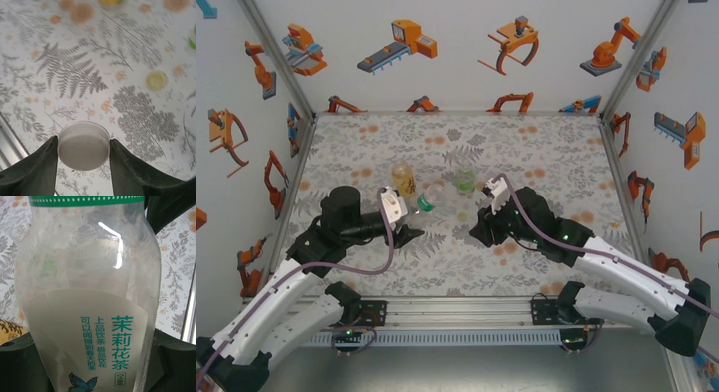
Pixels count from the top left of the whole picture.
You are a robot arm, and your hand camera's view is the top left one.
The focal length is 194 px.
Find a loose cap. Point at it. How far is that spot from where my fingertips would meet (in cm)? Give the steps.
Where the fingertips would meet: at (84, 142), depth: about 14.9 cm
Loose cap: at (156, 80), depth: about 32.3 cm
Ahead = object depth - fingertip depth = 32.3 - 14.9 = 17.4 cm
Right of the fingertips: about 12.0 cm
Down from the fingertips: about -8.1 cm
Distance = sqrt(ahead^2 + right^2 + down^2) = sqrt(17.4^2 + 12.0^2 + (-8.1)^2) = 22.6 cm
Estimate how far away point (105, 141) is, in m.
0.140
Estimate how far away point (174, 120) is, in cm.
30.7
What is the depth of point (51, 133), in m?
0.357
